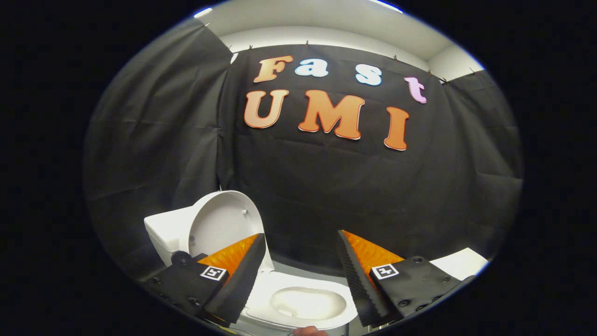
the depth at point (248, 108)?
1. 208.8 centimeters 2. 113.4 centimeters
2
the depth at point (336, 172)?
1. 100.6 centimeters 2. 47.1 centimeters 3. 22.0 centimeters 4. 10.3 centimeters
1
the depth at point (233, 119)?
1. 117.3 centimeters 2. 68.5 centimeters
1
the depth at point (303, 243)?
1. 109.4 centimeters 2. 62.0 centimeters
1
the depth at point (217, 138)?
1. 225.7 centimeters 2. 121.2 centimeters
2
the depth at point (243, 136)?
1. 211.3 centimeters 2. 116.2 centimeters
2
